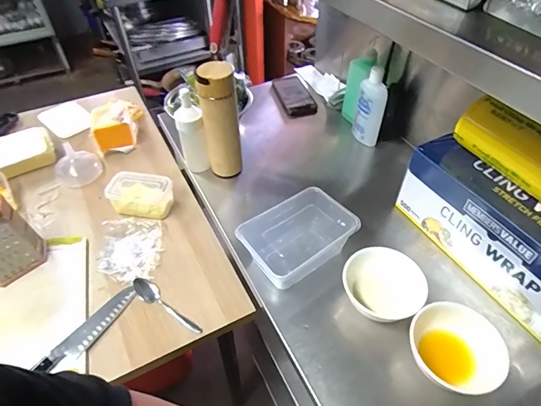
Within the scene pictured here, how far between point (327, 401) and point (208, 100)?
50.2cm

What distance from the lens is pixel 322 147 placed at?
0.944m

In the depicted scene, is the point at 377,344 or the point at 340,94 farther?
the point at 340,94

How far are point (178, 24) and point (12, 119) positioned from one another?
101.6cm

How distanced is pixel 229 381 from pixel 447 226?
3.485ft

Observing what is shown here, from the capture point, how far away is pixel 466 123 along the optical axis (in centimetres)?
55.5

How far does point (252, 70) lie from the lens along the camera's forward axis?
2018 mm

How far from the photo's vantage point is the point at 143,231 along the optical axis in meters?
0.867

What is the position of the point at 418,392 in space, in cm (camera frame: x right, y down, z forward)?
(22.0, 28.2, 54.9)

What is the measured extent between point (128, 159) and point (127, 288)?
432 mm

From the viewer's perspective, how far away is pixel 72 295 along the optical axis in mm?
864

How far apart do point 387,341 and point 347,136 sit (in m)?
0.515

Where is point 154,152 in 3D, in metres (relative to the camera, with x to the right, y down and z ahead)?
(-0.336, -0.146, 1.066)

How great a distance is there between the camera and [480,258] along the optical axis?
0.572 metres

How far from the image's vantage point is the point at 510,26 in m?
0.401

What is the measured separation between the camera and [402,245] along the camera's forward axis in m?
0.691

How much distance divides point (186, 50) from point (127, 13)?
1.051 feet

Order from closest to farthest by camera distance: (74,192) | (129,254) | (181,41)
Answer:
(129,254) → (74,192) → (181,41)

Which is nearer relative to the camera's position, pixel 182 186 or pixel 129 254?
pixel 129 254

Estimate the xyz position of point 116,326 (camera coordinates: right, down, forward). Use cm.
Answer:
(-30.0, 24.1, 71.9)

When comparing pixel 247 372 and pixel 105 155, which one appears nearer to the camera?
pixel 105 155

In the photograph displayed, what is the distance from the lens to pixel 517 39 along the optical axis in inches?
15.63

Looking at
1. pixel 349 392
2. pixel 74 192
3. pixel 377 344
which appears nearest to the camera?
pixel 349 392
